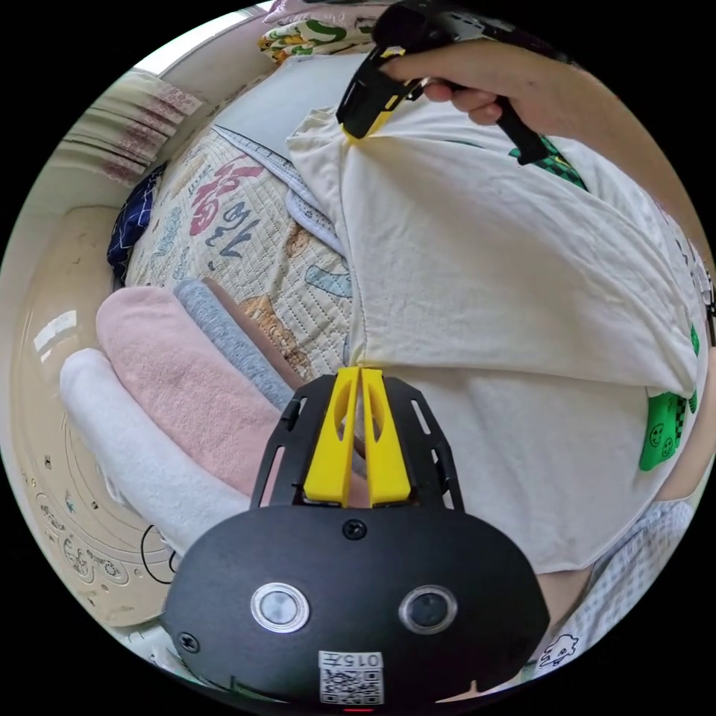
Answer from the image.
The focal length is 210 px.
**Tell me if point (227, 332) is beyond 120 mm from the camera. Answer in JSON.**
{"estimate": true}

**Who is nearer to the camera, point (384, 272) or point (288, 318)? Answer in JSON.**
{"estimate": "point (384, 272)"}

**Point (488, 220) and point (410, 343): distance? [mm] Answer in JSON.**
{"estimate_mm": 142}

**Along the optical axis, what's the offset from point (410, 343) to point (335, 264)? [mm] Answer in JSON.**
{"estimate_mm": 51}

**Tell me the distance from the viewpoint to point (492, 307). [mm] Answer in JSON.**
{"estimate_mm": 156}

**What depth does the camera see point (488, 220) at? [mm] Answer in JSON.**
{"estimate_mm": 145}

